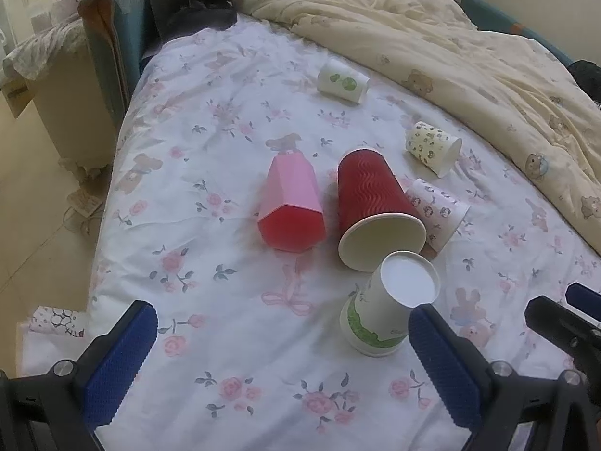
Imagine arms parked at each side of the frame. Which arm, left or right, would need to stretch more to reach the yellow-patterned cup at (434, 147)?
A. right
B. left
-> B
After a left-right mirror of this image, would the yellow-patterned cup at (434, 147) sit in the right or left half?
A. right
B. left
-> B
If someone said the white patterned cup at (441, 212) is to the right of the pink faceted cup at (292, 202) in this photo, would they be wrong?
A. yes
B. no
-> B
In a pixel editor, which arrow, left or right, would you hold to drag a marker placed on the pink faceted cup at (292, 202) over to the white patterned cup at (441, 212)?
A. right
B. left
-> A
When rendering a z-buffer whose values increase with distance from the camera, which has the smaller value, the red ribbed cup at (374, 205) or the yellow-patterned cup at (434, 147)?
A. the yellow-patterned cup
B. the red ribbed cup
-> B
